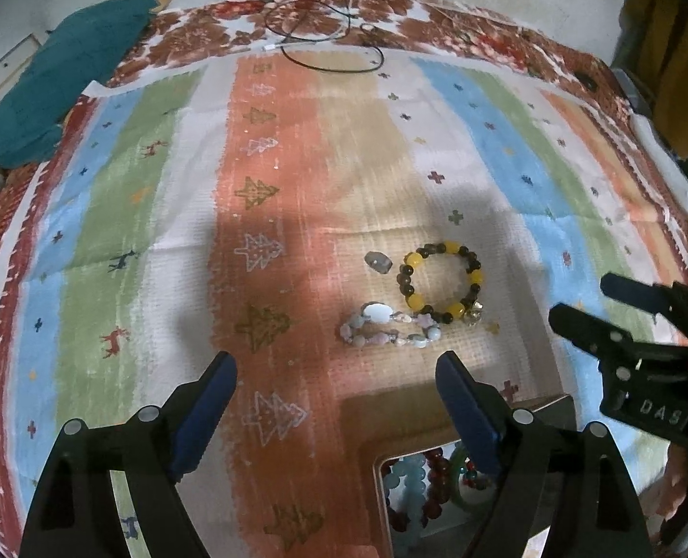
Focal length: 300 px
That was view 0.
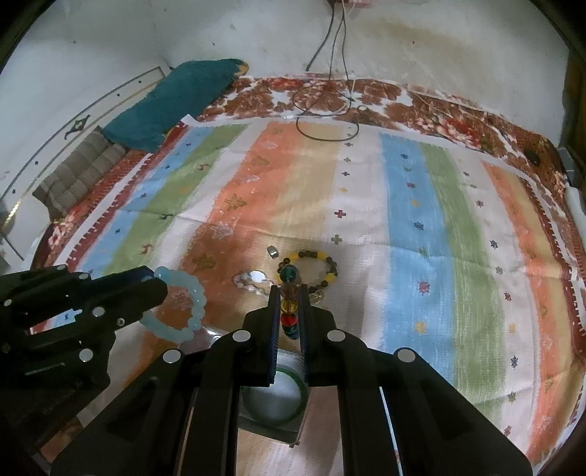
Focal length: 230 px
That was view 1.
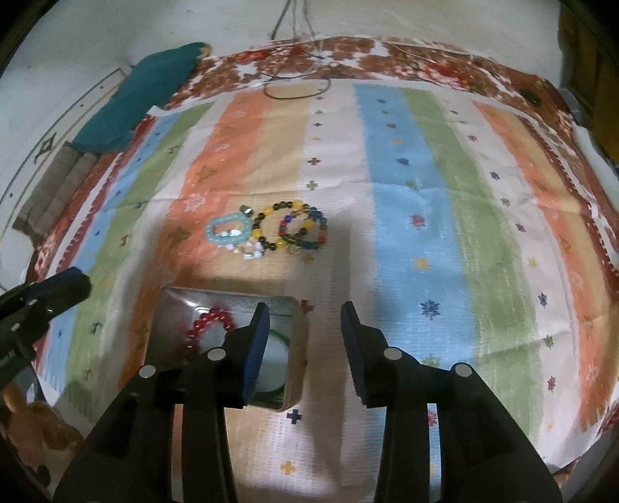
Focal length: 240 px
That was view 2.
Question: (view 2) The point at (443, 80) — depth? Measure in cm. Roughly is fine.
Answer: About 50 centimetres.

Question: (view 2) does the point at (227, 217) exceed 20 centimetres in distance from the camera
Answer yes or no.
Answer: Yes.

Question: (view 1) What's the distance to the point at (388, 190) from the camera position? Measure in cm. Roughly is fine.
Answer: About 40 centimetres.

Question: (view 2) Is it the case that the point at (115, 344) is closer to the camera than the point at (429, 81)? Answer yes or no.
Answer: Yes.

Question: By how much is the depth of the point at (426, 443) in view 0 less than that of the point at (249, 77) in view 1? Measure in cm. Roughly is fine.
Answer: 65 centimetres.

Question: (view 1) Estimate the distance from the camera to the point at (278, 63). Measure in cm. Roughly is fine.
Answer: About 75 centimetres.

